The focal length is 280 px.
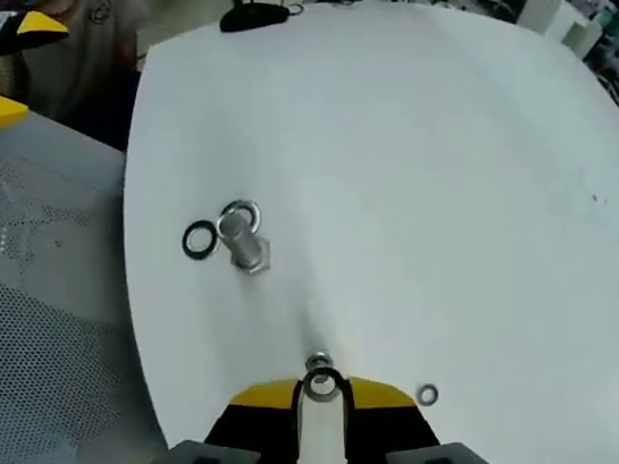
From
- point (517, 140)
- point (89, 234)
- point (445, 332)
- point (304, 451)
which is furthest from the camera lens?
point (517, 140)

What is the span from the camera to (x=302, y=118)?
0.28 metres

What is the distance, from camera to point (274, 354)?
0.20 m

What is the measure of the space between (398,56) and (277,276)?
34.2 centimetres

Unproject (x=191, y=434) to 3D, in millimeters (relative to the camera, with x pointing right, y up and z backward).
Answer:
(-100, -165, -173)

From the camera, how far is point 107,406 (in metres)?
0.17

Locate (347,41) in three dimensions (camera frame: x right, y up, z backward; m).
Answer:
(0.054, 0.281, -0.339)

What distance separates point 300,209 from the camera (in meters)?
0.24

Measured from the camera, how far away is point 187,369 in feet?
0.64

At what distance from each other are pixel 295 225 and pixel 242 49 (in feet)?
0.97

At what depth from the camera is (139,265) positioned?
22.7cm

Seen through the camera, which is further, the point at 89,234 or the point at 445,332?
the point at 89,234

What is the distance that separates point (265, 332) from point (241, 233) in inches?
3.44

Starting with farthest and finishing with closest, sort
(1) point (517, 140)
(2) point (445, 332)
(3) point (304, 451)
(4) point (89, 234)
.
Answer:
(1) point (517, 140) → (4) point (89, 234) → (2) point (445, 332) → (3) point (304, 451)

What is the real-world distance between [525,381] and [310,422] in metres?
0.21

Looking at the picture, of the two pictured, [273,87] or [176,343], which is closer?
[176,343]

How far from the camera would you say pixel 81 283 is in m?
0.21

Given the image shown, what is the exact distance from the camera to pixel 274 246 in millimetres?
229

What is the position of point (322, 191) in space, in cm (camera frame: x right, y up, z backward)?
(1.1, 3.6, -24.6)

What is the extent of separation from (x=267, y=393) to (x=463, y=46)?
0.55 m

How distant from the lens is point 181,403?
0.599 ft

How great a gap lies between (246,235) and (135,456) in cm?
25.0
